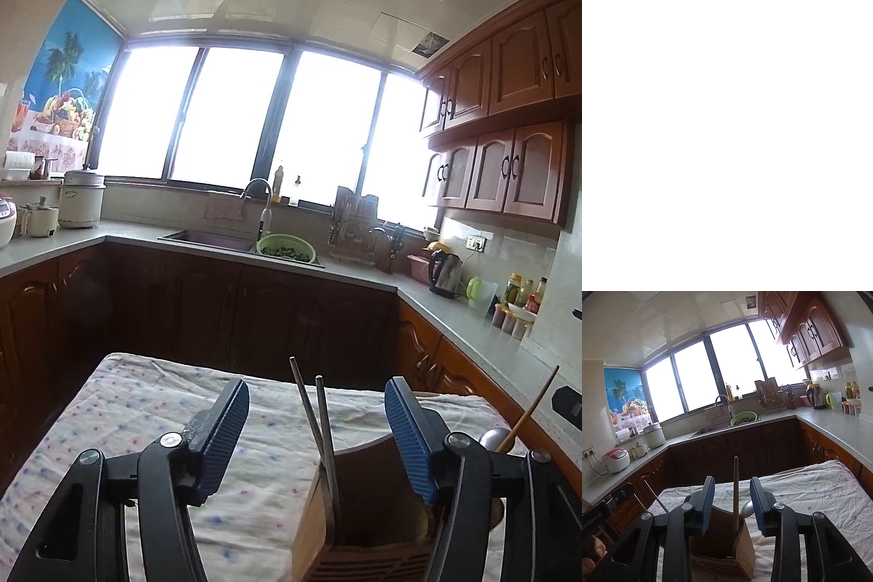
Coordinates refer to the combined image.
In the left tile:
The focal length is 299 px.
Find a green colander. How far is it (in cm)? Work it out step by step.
Pixel: (286, 242)
Edges: (258, 242), (315, 252)
Apparent size = √((315 - 258)² + (252 - 242)²) = 58 px
True size ≈ 30.9 cm
Distance = focal length × true size / apparent size = 299 × 30.9 / 58 = 159.3 cm
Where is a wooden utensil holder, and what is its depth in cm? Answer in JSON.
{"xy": [357, 513], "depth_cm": 18.0}
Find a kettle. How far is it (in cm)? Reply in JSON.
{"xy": [446, 274], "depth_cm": 142.4}
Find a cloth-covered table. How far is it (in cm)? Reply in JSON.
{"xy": [135, 424], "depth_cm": 32.2}
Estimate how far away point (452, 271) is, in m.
1.419
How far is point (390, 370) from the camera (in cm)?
126.4
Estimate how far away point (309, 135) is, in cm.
178.8
